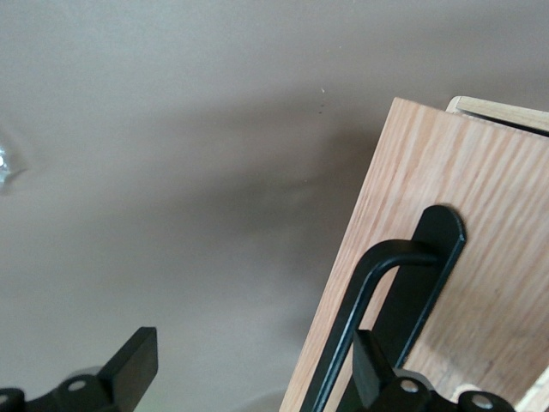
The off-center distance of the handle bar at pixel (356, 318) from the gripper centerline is 0.049m to the right.
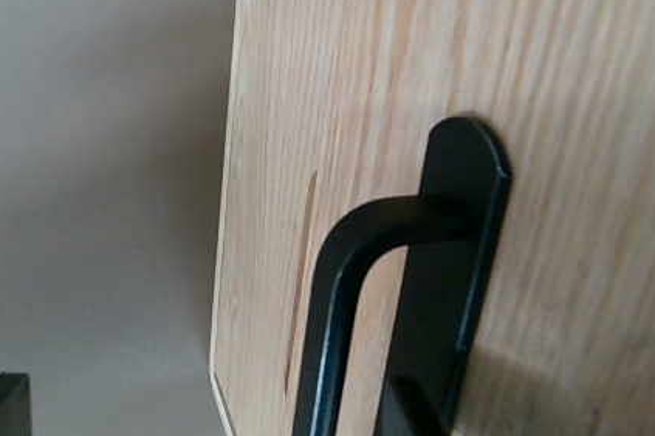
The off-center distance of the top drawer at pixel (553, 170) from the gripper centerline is 0.072m to the right.
